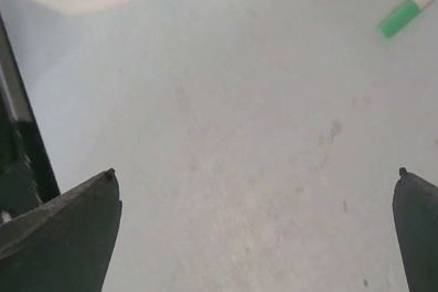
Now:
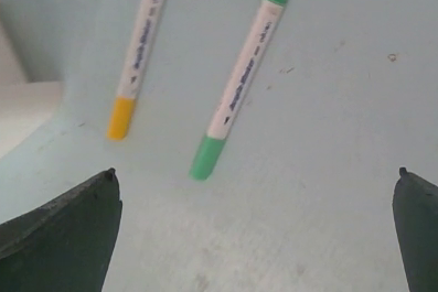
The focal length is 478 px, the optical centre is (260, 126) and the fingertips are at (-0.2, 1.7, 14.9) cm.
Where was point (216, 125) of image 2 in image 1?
out of view
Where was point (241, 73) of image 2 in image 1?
out of view
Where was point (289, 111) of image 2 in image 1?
out of view
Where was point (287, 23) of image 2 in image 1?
out of view
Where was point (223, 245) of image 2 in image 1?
[373, 99]
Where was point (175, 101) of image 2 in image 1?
out of view
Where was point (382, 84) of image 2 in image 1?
out of view
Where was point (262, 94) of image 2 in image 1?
out of view
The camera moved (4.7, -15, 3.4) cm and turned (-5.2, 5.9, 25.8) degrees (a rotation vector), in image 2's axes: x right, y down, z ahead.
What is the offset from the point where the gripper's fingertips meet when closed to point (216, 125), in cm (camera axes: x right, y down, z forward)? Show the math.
Match in image 1: out of view, so can't triangulate
Depth by eye ≈ 28.8 cm
Right of the camera = (x − centre x) × depth / focal length = (216 − 260) × 28.8 / 478 = -2.7 cm
Down from the camera = (y − centre y) × depth / focal length = (125 − 126) × 28.8 / 478 = -0.1 cm
From the fingertips = (right, down, depth) − fingertips = (-2.7, -0.1, 28.8) − (-0.2, 1.7, 14.9) = (-2.5, -1.8, 13.9) cm
Between the fingers? no
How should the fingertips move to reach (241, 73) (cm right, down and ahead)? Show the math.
Match in image 1: out of view, so can't triangulate
Depth by eye ≈ 27.4 cm
Right of the camera = (x − centre x) × depth / focal length = (241 − 260) × 27.4 / 478 = -1.1 cm
Down from the camera = (y − centre y) × depth / focal length = (73 − 126) × 27.4 / 478 = -3.0 cm
From the fingertips = (right, down, depth) − fingertips = (-1.1, -3.0, 27.4) − (-0.2, 1.7, 14.9) = (-0.9, -4.7, 12.5) cm
Between the fingers? no
